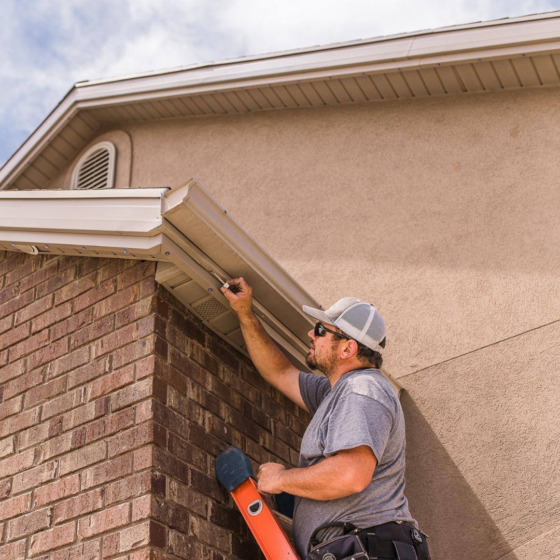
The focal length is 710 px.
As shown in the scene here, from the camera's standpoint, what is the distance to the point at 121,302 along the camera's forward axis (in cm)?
372

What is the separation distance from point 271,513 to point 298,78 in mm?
4205

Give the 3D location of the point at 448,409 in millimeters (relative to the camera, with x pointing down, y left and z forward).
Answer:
(880, -1145, 4840)

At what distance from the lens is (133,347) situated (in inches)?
138

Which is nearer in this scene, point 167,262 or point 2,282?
point 167,262

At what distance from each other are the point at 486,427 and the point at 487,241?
1.39 m

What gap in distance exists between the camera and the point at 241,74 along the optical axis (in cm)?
661

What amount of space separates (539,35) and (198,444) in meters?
3.98

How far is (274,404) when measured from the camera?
4.32 meters

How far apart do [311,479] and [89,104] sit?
5888 millimetres

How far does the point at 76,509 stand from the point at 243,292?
4.34ft

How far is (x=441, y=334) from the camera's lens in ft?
16.8

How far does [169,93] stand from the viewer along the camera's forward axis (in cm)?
716

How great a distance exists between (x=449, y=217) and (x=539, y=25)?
158 cm

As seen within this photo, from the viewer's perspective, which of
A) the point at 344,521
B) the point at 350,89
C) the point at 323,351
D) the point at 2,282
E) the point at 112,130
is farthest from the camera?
the point at 112,130

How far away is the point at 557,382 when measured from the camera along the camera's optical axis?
4547 millimetres

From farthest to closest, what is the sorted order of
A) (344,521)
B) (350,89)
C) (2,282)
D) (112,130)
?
(112,130), (350,89), (2,282), (344,521)

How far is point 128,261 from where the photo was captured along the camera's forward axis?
3799mm

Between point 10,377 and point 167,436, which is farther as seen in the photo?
point 10,377

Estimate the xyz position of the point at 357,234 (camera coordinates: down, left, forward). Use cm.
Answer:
(-37, -63, 579)

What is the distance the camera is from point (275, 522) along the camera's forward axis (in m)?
3.26

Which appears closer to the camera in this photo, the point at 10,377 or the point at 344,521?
the point at 344,521

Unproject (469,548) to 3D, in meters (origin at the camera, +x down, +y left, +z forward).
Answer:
(1.67, -1.18, 4.42)
